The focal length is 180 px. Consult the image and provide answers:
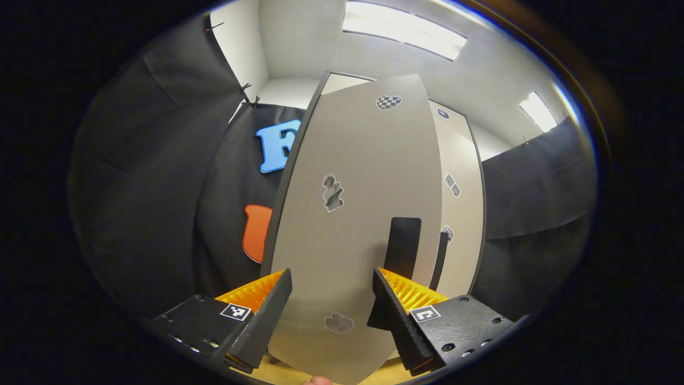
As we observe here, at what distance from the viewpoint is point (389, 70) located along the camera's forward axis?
1.413 metres

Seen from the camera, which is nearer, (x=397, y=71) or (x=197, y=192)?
(x=197, y=192)

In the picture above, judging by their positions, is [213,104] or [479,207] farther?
[213,104]

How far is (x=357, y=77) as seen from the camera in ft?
1.448

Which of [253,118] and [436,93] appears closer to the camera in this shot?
[253,118]

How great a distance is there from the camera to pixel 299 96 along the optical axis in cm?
156.6

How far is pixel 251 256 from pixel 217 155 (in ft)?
1.904

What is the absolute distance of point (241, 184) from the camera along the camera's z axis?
28.39 inches

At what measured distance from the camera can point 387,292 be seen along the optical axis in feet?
0.318

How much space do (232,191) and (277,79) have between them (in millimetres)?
1828

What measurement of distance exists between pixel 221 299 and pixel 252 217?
71.4 centimetres

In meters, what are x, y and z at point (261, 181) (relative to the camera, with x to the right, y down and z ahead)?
(-0.390, -0.061, 0.776)

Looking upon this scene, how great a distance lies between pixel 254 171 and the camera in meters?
0.771

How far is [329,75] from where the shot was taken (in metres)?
0.427

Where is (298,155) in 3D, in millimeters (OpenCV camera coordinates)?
(-82, -79, 312)

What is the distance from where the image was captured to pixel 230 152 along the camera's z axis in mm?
722

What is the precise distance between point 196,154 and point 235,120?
0.372 meters
